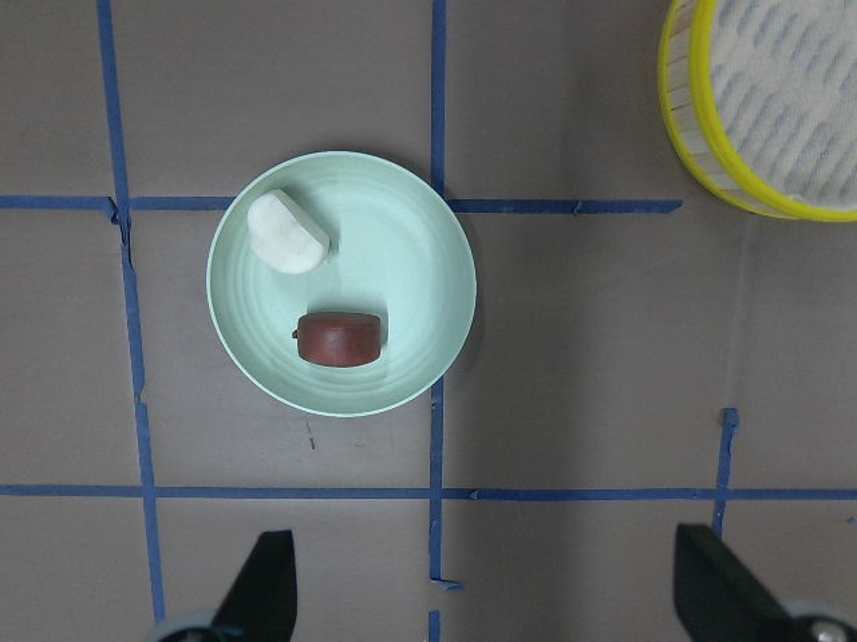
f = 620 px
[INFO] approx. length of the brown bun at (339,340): 62 millimetres
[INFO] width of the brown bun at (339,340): 41 millimetres
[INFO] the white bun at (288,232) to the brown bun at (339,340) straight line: 87 millimetres
